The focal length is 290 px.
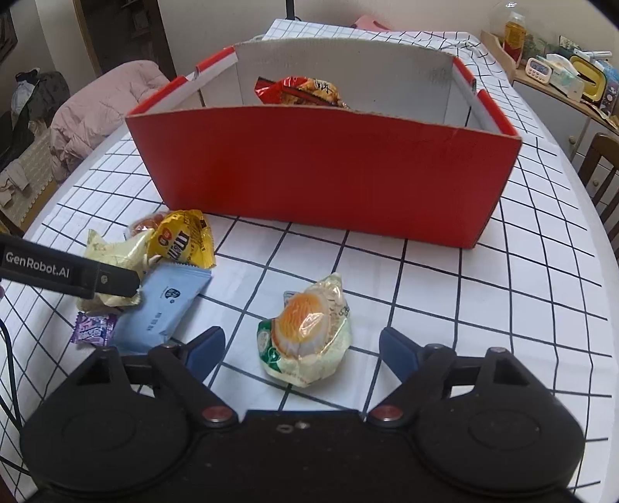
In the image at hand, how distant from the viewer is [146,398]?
0.182 ft

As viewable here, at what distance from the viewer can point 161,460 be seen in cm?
3.9

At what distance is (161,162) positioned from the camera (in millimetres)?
206

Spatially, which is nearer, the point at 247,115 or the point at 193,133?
the point at 247,115

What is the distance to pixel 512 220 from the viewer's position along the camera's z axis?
22.7 cm

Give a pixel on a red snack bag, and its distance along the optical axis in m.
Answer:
(306, 91), 0.239 m

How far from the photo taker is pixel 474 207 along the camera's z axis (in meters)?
0.171

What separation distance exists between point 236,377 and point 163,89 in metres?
0.247

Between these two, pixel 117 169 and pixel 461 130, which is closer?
pixel 461 130

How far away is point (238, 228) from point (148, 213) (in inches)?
4.29

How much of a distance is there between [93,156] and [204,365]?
472 millimetres

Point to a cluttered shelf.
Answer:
[573, 74]

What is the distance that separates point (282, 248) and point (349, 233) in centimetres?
5.5

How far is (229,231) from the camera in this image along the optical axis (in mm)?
239

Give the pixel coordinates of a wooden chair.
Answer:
(600, 147)

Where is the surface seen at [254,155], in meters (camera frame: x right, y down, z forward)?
(-0.033, -0.072, 0.181)

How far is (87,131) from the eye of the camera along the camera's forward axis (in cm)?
70.8

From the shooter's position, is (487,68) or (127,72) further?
(127,72)

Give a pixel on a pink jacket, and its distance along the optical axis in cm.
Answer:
[101,108], 72.2 cm

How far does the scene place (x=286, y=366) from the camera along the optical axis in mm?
123

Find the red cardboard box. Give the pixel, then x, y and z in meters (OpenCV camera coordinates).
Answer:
[321,174], at (0.011, -0.058, 0.183)

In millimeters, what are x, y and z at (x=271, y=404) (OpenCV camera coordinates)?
(-20, 85, 158)

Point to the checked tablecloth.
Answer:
(445, 294)
